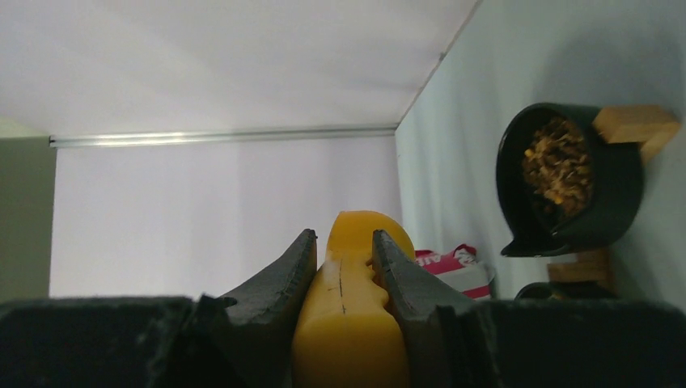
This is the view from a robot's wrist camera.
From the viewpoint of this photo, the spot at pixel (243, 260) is 93.8 centimeters away.
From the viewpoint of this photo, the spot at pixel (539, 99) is 36.2 centimeters away.
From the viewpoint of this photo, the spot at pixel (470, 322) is 3.8 centimeters away.
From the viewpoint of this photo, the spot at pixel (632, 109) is 22.9 centimeters away.
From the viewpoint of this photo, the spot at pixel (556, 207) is 30.5 centimeters away.
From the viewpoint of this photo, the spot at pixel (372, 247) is 12.7 centimeters away.
